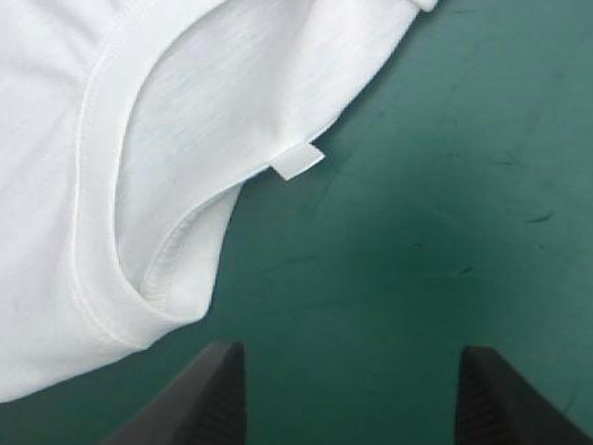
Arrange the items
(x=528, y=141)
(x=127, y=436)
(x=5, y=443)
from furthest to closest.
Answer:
(x=5, y=443)
(x=528, y=141)
(x=127, y=436)

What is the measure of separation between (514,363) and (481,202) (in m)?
0.060

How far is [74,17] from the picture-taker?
0.826 feet

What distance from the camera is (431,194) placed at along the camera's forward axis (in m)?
0.234

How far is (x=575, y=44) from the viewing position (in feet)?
0.722

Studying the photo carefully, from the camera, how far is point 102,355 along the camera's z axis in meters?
0.263

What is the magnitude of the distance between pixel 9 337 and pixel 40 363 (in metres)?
0.016

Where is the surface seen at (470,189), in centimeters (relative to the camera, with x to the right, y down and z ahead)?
(6.3, -1.2, 23.1)

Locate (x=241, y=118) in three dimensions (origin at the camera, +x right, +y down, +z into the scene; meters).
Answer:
(-0.020, -0.038, 0.242)

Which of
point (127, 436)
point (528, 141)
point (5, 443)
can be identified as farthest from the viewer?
point (5, 443)

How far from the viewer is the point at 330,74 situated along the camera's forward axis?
228 millimetres

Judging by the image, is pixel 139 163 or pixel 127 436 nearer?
pixel 127 436

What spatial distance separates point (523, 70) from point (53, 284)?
194 mm

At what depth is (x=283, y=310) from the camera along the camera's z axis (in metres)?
0.250

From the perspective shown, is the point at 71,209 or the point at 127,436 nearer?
the point at 127,436

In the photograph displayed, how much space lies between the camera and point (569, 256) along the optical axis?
22.7cm

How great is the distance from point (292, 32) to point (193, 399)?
16.6 centimetres

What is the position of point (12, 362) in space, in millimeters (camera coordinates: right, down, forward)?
(-112, 56, 271)

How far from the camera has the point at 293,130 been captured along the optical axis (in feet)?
0.775

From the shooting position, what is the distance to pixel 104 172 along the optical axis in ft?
0.837

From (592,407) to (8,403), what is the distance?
0.227 m

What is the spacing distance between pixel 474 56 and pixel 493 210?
5.5 cm
